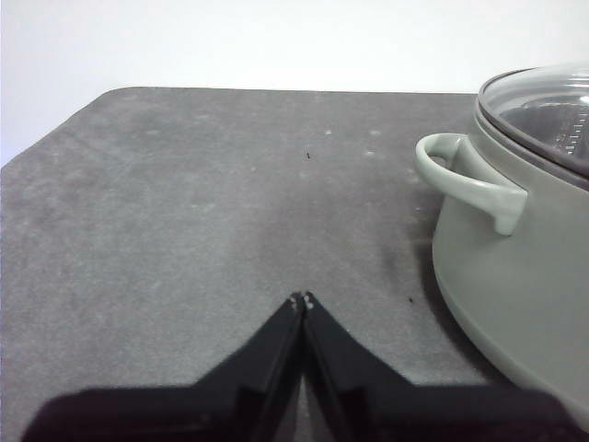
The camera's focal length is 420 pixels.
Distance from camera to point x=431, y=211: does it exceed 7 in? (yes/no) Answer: yes
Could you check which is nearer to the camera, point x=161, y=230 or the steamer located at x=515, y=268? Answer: the steamer located at x=515, y=268
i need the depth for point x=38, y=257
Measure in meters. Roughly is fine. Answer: 0.34 m
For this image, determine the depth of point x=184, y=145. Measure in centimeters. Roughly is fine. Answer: 53 cm
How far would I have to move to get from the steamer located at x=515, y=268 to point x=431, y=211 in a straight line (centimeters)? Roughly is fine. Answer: 21 cm
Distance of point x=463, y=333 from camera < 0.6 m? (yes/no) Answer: yes
